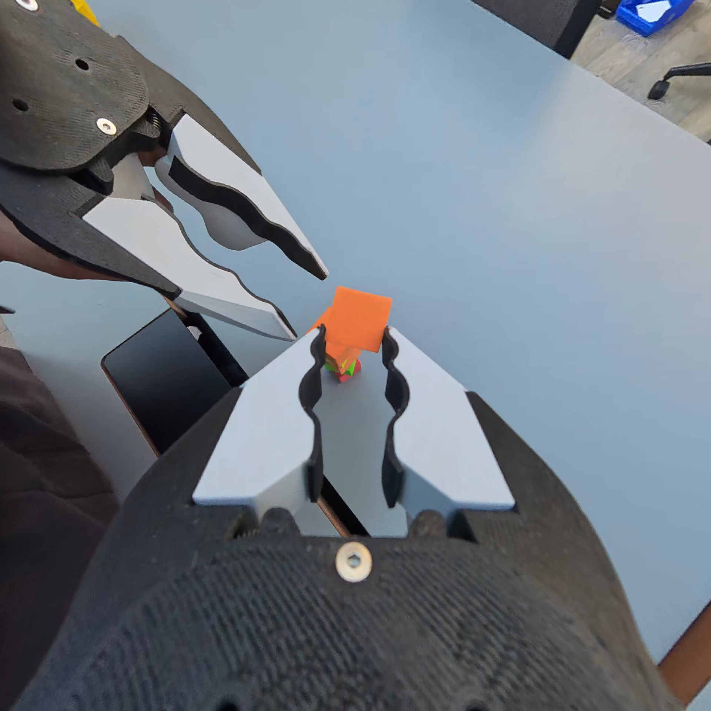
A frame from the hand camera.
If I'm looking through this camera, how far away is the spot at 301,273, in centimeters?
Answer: 34.0 centimeters.
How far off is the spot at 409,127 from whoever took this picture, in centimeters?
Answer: 38.6 centimeters.
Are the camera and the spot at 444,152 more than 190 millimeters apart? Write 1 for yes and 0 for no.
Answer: 1
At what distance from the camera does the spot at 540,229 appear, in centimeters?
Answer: 33.8 centimeters.
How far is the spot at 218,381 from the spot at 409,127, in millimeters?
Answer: 393 millimeters.
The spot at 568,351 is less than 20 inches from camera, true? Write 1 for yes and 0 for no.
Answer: 1
